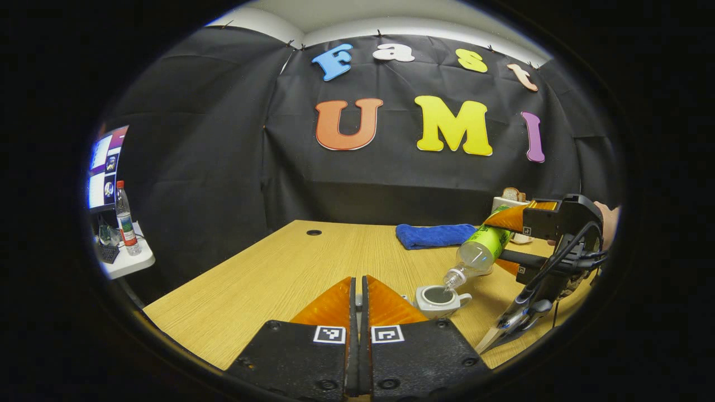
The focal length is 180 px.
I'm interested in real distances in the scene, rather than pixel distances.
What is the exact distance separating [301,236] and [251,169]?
1.510 ft

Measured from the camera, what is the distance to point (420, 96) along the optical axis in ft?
2.001

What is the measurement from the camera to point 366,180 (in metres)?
0.691

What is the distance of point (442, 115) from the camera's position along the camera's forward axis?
0.604m

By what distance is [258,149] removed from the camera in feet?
2.360

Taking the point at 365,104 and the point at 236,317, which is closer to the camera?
the point at 236,317

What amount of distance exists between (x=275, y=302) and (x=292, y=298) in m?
0.031

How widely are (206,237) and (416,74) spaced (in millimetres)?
1233

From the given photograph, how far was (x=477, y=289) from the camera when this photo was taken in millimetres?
248

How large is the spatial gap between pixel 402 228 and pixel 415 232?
0.049 m

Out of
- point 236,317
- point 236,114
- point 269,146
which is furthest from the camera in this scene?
point 269,146

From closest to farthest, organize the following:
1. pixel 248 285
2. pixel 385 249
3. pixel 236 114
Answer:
1. pixel 248 285
2. pixel 385 249
3. pixel 236 114

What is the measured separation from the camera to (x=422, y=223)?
2.226ft

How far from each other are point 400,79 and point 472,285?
918mm

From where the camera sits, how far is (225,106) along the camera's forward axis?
49.6cm

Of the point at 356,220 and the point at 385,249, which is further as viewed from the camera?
the point at 356,220

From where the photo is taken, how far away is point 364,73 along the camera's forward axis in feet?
2.157

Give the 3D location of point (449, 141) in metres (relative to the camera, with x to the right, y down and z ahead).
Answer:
(0.371, -0.293, 0.614)

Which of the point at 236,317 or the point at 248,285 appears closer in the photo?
the point at 236,317

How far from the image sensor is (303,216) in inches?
30.71

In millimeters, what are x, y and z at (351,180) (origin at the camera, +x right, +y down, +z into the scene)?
(-30, -111, 702)

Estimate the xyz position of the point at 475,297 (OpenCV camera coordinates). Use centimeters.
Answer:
(20.7, 18.7, 22.4)

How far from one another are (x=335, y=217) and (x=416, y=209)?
333 millimetres
